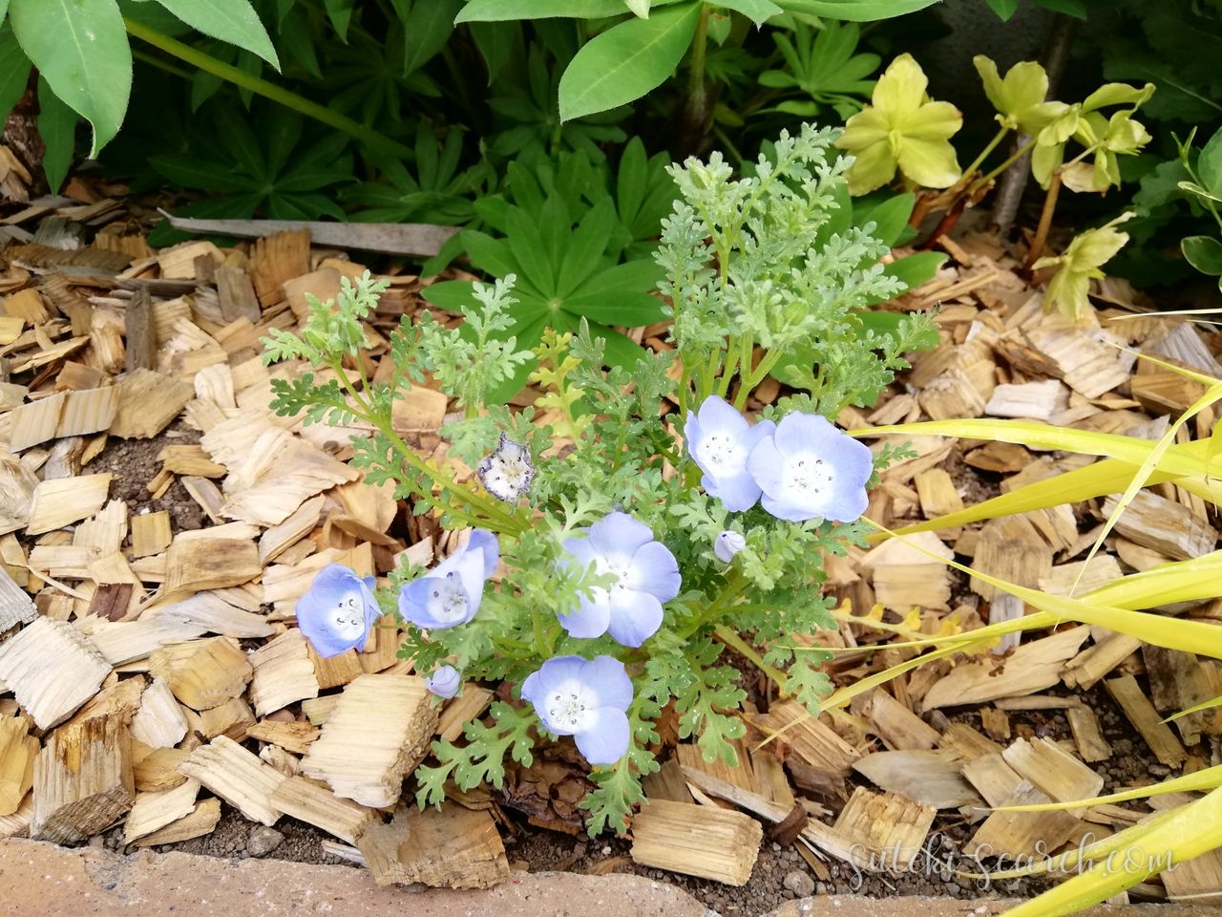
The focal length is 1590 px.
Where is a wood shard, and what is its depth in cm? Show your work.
Location: (1007, 673)
Edges: (921, 704), (1089, 634)
Span in the image = sqrt((1089 - 921)^2 + (704 - 634)^2) = 182 px
Physical span ≈ 5.1 cm
Distance = focal length * physical span / span in the image = 1590 * 5.1 / 182 = 44.6 cm
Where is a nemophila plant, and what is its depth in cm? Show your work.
Location: (623, 483)
Edges: (418, 796), (843, 160)
Span in the image = sqrt((843 - 418)^2 + (796 - 160)^2) = 765 px
Physical span ≈ 18.3 cm
Distance = focal length * physical span / span in the image = 1590 * 18.3 / 765 = 38.0 cm
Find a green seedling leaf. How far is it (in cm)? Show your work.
Location: (55, 135)
Edges: (43, 77), (59, 188)
Span in the image = sqrt((59 - 43)^2 + (188 - 77)^2) = 112 px
Physical span ≈ 3.6 cm
Distance = focal length * physical span / span in the image = 1590 * 3.6 / 112 = 51.1 cm
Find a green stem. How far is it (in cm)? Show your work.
Location: (265, 88)
Edges: (123, 22), (410, 154)
Span in the image = sqrt((410 - 123)^2 + (154 - 22)^2) = 316 px
Physical span ≈ 9.9 cm
Distance = focal length * physical span / span in the image = 1590 * 9.9 / 316 = 49.8 cm
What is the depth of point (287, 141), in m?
0.552
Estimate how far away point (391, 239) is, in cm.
53.6
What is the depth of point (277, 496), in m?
0.466
